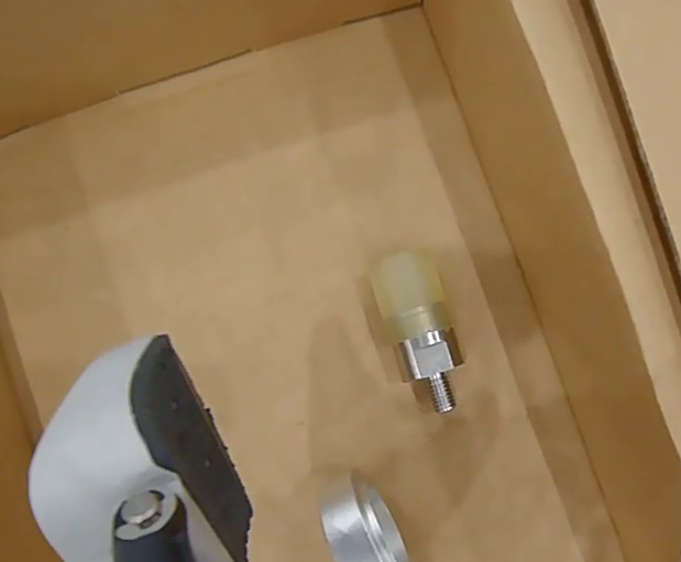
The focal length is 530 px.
(1) what's the real distance the yellowish cap located at (x=418, y=324) to point (x=546, y=204)
Solution: 60 mm
(2) Is point (x=92, y=233) nearer the camera than the yellowish cap located at (x=418, y=324), or is it the reverse?
Solution: the yellowish cap located at (x=418, y=324)
(3) Find the depth of point (x=526, y=376).
Solution: 197 mm
(4) How far is point (x=517, y=518) from where the picture was taken?
Solution: 187 mm
(5) For this image, determine the depth of point (x=209, y=503).
Solution: 99 mm
(6) How far into the scene is point (x=382, y=412), counting from the camera?
Solution: 202 mm
(7) Tell me: point (x=55, y=509) or point (x=546, y=204), which is nearer the camera?
Solution: point (x=55, y=509)
(8) How far apart, point to point, are point (x=92, y=233) and point (x=209, y=503)?
Solution: 159 mm
